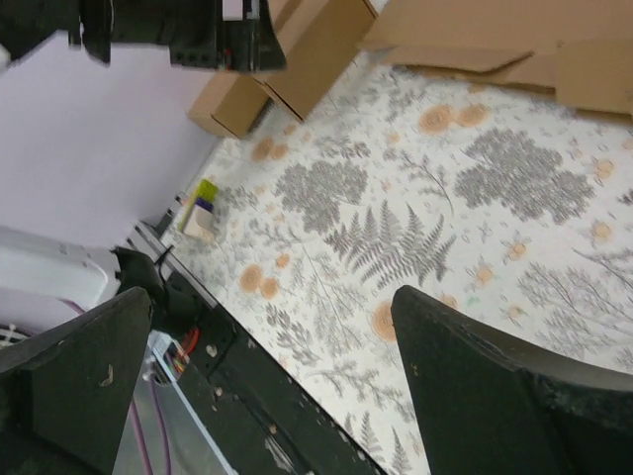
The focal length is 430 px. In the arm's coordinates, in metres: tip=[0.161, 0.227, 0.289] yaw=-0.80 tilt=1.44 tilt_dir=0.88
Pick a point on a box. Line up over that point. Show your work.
Box: at (570, 49)
Going straight down, the gripper lands at: (502, 403)
Gap right in the image ≈ 0.134 m
Gap up in the image ≈ 0.243 m
Image right, in the arm's axes = (cos(yaw), sin(yaw)) = (cos(-0.80), sin(-0.80)) = (0.697, -0.717)
Image up, in the arm's axes = (-sin(yaw), cos(yaw)) = (0.717, 0.697)
Move = gap right × image right + gap up × image up = 0.134 × (0.697, -0.717) + 0.243 × (0.717, 0.697) = (0.268, 0.073) m
Goal = tip + move = (0.161, 0.227) + (0.268, 0.073) = (0.429, 0.300) m
Distance to move = √(0.268² + 0.073²) = 0.278 m
Lined up to begin with (within 0.02 m)? 0.278 ≥ 0.02, so no
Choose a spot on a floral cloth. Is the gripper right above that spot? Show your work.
Floral cloth: at (442, 187)
Going straight down, the gripper lands at: (502, 403)
Gap right in the image ≈ -0.005 m
Gap up in the image ≈ 0.216 m
Image right, in the arm's axes = (cos(yaw), sin(yaw)) = (cos(-0.80), sin(-0.80)) = (0.697, -0.717)
Image up, in the arm's axes = (-sin(yaw), cos(yaw)) = (0.717, 0.697)
Move = gap right × image right + gap up × image up = -0.005 × (0.697, -0.717) + 0.216 × (0.717, 0.697) = (0.151, 0.154) m
Goal = tip + move = (0.161, 0.227) + (0.151, 0.154) = (0.312, 0.381) m
Distance to move = √(0.151² + 0.154²) = 0.216 m
Lined up (within 0.02 m)? 0.216 ≥ 0.02, so no
